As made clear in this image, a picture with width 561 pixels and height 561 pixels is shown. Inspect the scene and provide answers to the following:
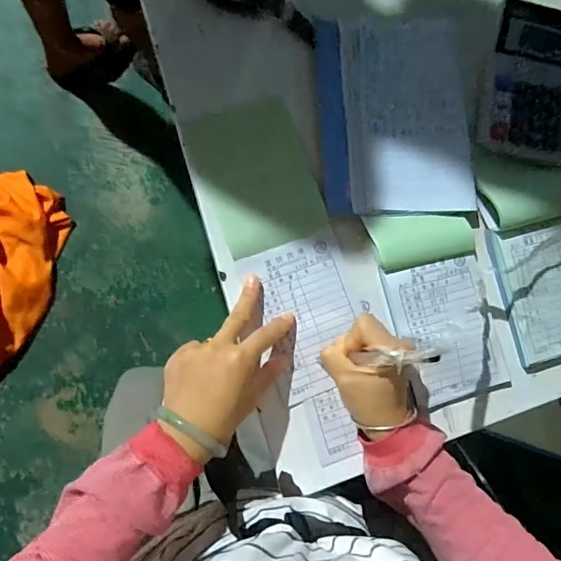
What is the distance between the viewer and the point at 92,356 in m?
1.194

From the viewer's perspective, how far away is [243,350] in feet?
1.187

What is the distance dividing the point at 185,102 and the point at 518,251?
0.365 metres

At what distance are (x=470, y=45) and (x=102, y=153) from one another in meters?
1.044

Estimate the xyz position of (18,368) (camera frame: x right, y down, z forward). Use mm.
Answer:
(-681, 228, 1147)

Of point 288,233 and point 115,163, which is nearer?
point 288,233

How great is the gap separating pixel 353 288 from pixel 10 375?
106.7 cm

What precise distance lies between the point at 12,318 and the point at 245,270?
37.58 inches

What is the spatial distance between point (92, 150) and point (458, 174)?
42.19 inches

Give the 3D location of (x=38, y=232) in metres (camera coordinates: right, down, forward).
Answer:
(-0.632, -0.124, 1.151)

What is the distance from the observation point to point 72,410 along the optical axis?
3.835 ft

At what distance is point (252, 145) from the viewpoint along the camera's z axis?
1.436 feet

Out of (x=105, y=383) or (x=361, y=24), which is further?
(x=105, y=383)

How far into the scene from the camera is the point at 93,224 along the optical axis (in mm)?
1212

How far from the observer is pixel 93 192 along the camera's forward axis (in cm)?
120.9

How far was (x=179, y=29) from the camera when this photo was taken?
429mm

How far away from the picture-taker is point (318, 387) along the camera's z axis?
1.400ft

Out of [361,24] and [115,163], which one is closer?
[361,24]

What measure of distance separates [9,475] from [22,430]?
0.382ft

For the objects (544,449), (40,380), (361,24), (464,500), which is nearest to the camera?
(464,500)

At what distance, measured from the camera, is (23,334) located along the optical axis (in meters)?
1.143

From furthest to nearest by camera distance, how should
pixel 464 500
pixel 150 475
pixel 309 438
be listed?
pixel 309 438
pixel 464 500
pixel 150 475

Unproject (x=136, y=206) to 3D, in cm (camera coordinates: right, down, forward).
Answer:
(-41.3, -21.3, 126.5)
